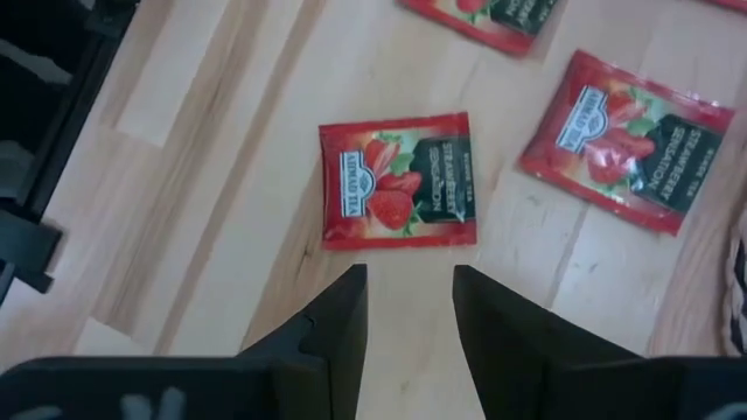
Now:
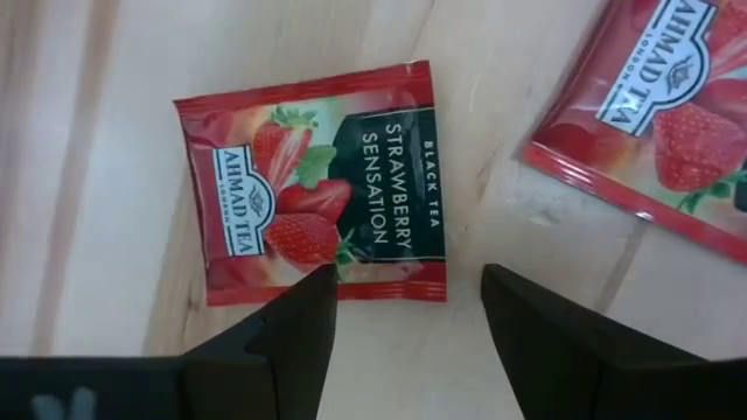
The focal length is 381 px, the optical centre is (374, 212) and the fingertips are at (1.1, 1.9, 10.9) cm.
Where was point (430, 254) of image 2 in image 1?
[466, 217]
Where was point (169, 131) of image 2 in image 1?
[311, 142]
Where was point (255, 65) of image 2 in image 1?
[367, 110]
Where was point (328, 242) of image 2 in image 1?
[405, 208]
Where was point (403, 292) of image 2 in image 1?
[449, 241]
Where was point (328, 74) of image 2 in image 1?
[410, 115]
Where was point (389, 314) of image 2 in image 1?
[439, 257]
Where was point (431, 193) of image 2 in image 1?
[467, 181]
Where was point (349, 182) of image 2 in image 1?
[421, 173]
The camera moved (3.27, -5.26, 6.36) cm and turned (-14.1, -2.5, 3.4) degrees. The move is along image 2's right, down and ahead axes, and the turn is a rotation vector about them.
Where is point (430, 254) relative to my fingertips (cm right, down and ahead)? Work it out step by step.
In image 1: (466, 217)
Lens distortion: small
Corrected for the turn = (466, 217) rotated by (14.1, 2.5, -3.4) degrees = (484, 115)
Disparity in y = 115 − 254 = -139 px
Pixels from centre = 115 − 212 = -97 px
Depth = (focal length × move down − pixels from centre × move ahead) ÷ disparity = (381 × (-5.26) − (-97) × 6.36) ÷ (-139) = (-2004.06 − (-616.92)) ÷ (-139) = -1387.14 ÷ (-139) = 10.0 cm
Right of the camera = (x − centre x) × depth ÷ focal length = (430 − 374) × 10.0 ÷ 381 = 1.5 cm
Down from the camera = (y − centre y) × depth ÷ focal length = (254 − 212) × 10.0 ÷ 381 = 1.1 cm
From the fingertips = (right, down, depth) − fingertips = (1.5, 1.1, 10.0) − (1.1, 1.9, 10.9) = (0.4, -0.8, -0.9) cm
Is that point where the fingertips would close? maybe
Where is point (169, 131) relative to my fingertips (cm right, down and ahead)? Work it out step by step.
In image 1: (311, 142)
Lens distortion: small
Corrected for the turn = (311, 142) rotated by (14.1, 2.5, -3.4) degrees = (316, 43)
Disparity in x = 316 − 169 = 147 px
Pixels from centre = 316 − 374 = -58 px
Depth = (focal length × move right − pixels from centre × move ahead) ÷ disparity = (381 × 3.27 − (-58) × 6.36) ÷ 147 = (1245.87 − (-368.88)) ÷ 147 = 1614.75 ÷ 147 = 11.0 cm
Right of the camera = (x − centre x) × depth ÷ focal length = (169 − 374) × 11.0 ÷ 381 = -5.9 cm
Down from the camera = (y − centre y) × depth ÷ focal length = (131 − 212) × 11.0 ÷ 381 = -2.3 cm
From the fingertips = (right, down, depth) − fingertips = (-5.9, -2.3, 11.0) − (1.1, 1.9, 10.9) = (-7.0, -4.2, 0.1) cm
Is that point where the fingertips would close? no
